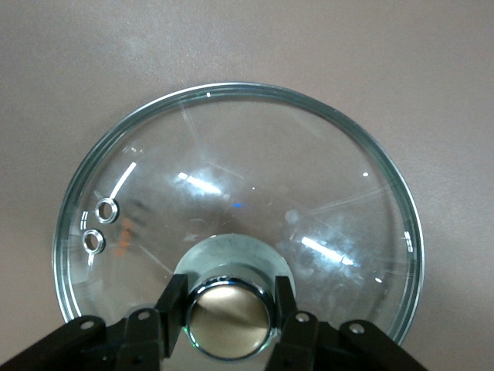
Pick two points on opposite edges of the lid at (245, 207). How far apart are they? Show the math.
Actual span ≈ 22.7 cm
Edge pixels: (65, 196), (417, 218)
Apparent span = sqrt((417 - 65)^2 + (218 - 196)^2) = 353 px
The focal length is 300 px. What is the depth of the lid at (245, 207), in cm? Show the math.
Depth = focal length * actual span / apparent span = 300 * 22.7 / 353 = 19.3 cm
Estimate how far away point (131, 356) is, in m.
0.086
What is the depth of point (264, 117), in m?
0.189
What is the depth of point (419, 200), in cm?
20.4
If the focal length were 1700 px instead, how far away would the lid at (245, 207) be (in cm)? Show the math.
Depth = focal length * actual span / apparent span = 1700 * 22.7 / 353 = 109.3 cm
